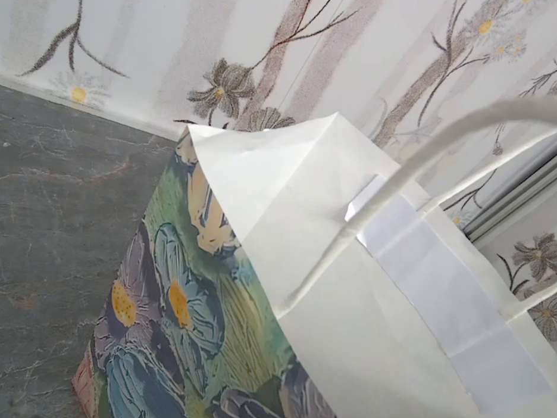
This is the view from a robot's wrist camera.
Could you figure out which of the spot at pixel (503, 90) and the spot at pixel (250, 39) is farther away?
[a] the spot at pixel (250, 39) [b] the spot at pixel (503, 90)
b
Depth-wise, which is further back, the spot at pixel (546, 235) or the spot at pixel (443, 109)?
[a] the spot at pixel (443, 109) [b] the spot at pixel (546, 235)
b
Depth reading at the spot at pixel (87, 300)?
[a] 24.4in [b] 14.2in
b
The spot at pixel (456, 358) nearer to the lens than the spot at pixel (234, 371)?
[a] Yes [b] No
b
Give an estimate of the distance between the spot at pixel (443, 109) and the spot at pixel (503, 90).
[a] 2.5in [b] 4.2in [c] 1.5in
b
